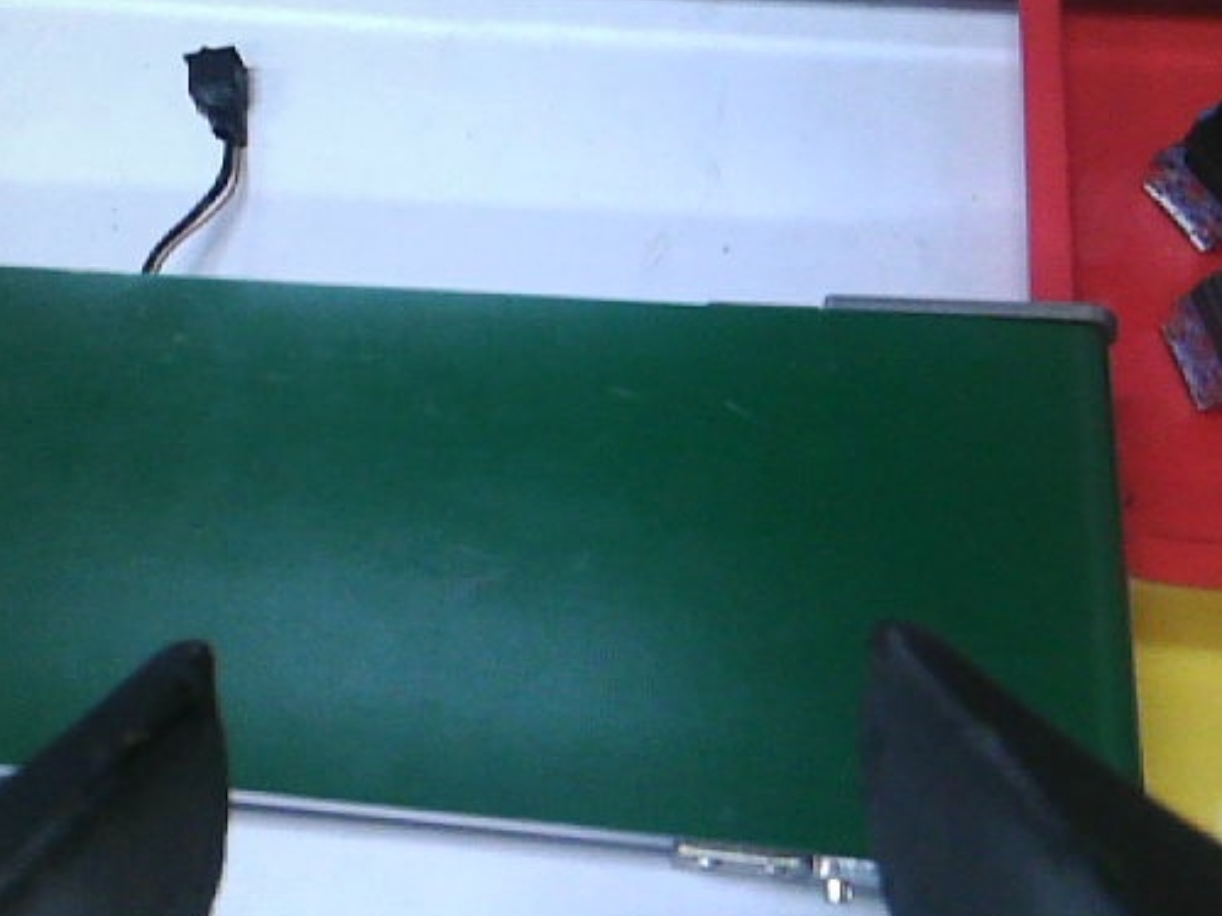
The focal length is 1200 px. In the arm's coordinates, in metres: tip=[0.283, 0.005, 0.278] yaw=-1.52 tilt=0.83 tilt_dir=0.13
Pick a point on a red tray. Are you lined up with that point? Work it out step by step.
Red tray: pixel (1137, 8)
Spot straight below the gripper: (650, 912)
Gap right in the picture ~ 0.198 m
Gap up in the picture ~ 0.302 m
Picture right, in the arm's axes = (cos(yaw), sin(yaw)) = (cos(-1.52), sin(-1.52)) = (0.051, -0.999)
Picture up, in the arm's axes = (-sin(yaw), cos(yaw)) = (0.999, 0.051)
Move = gap right * picture right + gap up * picture up = 0.198 * (0.051, -0.999) + 0.302 * (0.999, 0.051) = (0.312, -0.182) m
New position = tip + move = (0.283, 0.005) + (0.312, -0.182) = (0.595, -0.177) m
Length of the move = sqrt(0.312**2 + (-0.182)**2) = 0.361 m
Lined up (within 0.02 m)? 0.361 >= 0.02, so no
